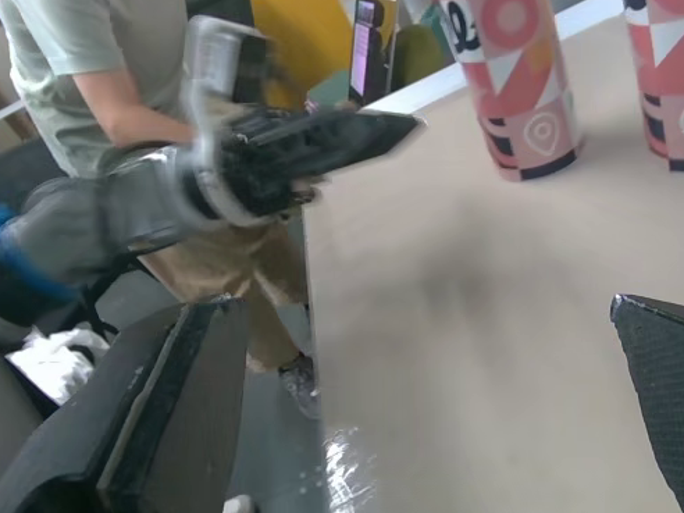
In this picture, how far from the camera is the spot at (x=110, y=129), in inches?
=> 37.0 in
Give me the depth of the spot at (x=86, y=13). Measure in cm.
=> 89.8 cm
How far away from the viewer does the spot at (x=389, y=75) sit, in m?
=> 0.851 m
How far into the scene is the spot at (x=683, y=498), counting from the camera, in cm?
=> 7.9 cm
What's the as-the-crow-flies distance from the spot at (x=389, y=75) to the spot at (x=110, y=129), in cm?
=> 47.8 cm
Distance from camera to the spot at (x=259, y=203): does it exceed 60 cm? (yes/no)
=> no
